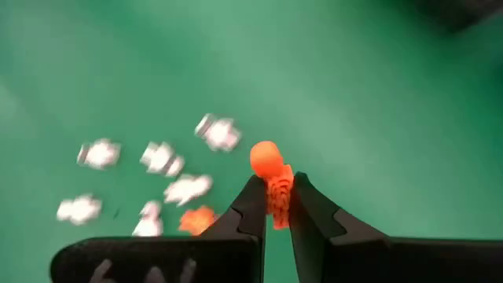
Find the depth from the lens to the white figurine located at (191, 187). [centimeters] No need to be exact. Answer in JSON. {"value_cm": 22}
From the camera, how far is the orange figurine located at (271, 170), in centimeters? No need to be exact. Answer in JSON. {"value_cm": 10}
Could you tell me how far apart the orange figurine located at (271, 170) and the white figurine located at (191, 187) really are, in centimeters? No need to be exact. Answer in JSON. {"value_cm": 14}
